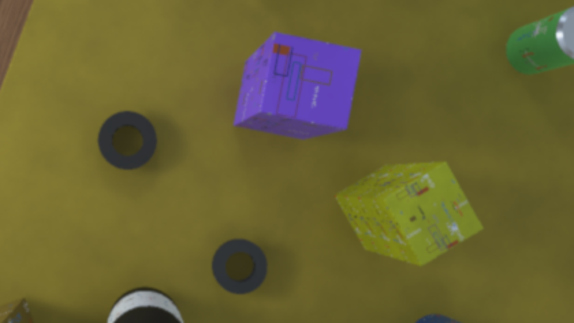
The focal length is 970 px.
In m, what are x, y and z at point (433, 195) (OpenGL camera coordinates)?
(0.127, -0.029, -0.846)

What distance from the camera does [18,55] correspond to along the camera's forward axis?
3.246 feet

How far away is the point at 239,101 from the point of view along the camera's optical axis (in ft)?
3.296

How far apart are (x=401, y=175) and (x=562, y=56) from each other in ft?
0.666

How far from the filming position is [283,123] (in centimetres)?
88.8

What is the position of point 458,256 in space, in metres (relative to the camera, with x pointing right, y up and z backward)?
(0.187, -0.104, -1.061)

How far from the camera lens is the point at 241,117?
0.961m

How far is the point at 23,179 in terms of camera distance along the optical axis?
988mm

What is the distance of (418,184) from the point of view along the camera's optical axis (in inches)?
33.21

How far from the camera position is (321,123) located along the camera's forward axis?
2.705 feet

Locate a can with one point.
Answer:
(558, 40)

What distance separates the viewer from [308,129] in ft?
2.945
